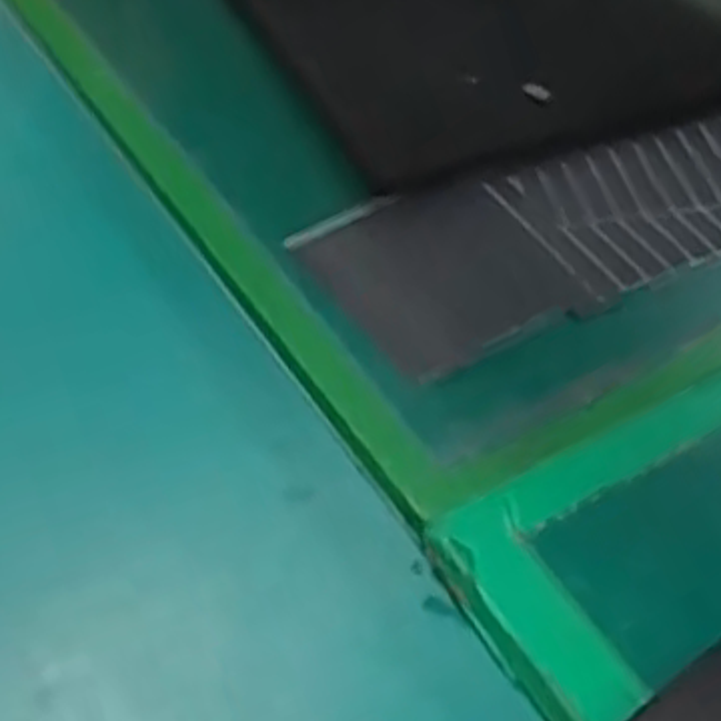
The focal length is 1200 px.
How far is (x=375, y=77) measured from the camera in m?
0.561

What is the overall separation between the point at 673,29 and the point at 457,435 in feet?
0.883

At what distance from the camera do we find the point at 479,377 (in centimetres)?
44.1

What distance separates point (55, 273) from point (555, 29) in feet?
1.056

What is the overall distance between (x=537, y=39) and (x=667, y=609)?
1.000 feet

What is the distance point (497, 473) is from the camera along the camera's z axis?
16.23 inches

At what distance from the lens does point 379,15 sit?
0.589 metres

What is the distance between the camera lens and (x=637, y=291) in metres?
0.462

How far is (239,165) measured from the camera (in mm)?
527

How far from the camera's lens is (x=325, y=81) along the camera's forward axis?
1.850 ft

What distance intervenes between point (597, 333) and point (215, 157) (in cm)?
19.2

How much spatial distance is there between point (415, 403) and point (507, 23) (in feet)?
0.760

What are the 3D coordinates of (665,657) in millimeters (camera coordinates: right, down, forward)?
(90, 87, 360)

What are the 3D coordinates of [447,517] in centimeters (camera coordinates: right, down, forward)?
(2.9, 5.1, 39.7)

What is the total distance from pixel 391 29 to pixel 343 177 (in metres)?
0.098

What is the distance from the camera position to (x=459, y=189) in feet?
1.675

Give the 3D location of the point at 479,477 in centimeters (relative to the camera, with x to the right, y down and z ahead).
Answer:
(4.1, 3.9, 41.1)

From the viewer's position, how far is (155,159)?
0.536 meters
